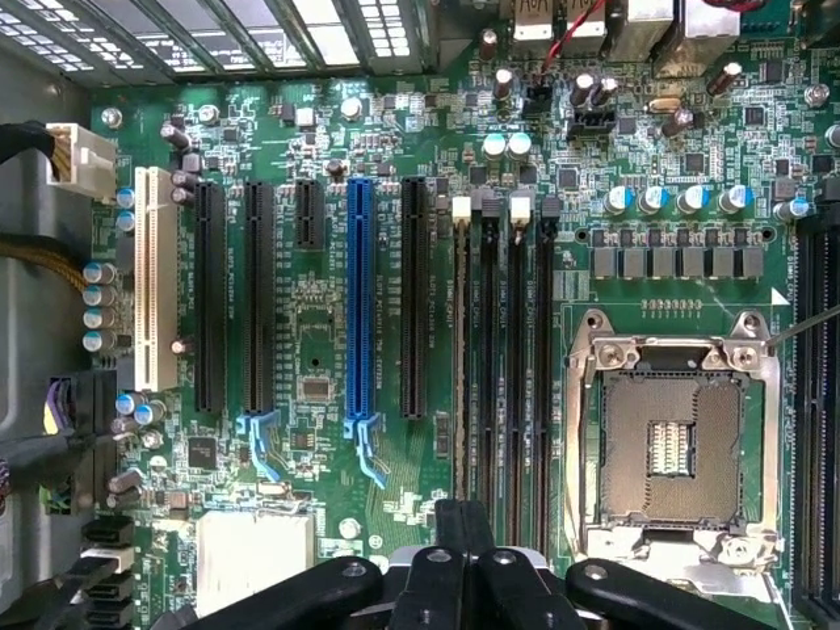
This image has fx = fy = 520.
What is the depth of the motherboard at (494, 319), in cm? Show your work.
Real span ≈ 26.9 cm
Endpoints: (91, 321), (795, 319)
Span in the image = √((795 − 91)² + (321 − 319)²) = 704 px
Distance from the camera = focal length × real span / span in the image = 520 × 26.9 / 704 = 19.9 cm
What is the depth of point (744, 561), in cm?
18.4
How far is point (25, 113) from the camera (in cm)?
19.2
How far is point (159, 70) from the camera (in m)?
0.198
